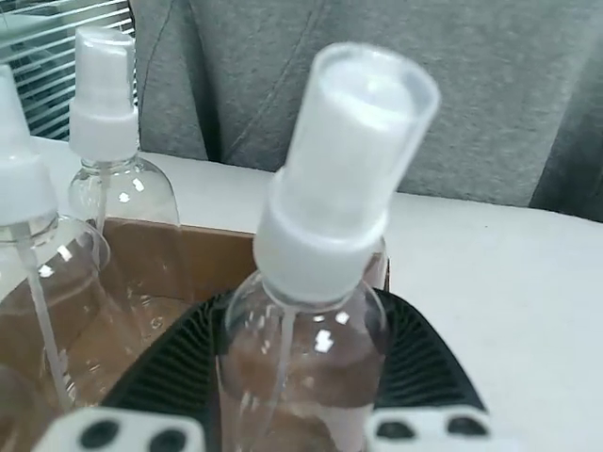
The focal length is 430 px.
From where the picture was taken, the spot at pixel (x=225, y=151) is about 39.6 centimeters away.
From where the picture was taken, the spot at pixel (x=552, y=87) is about 27.6 centimeters away.
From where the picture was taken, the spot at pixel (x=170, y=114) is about 37.3 centimeters away.
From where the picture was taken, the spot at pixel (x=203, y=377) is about 9.3 centimeters away.
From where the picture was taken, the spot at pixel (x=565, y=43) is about 26.3 centimeters away.
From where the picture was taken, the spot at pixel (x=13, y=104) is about 11.2 centimeters away.
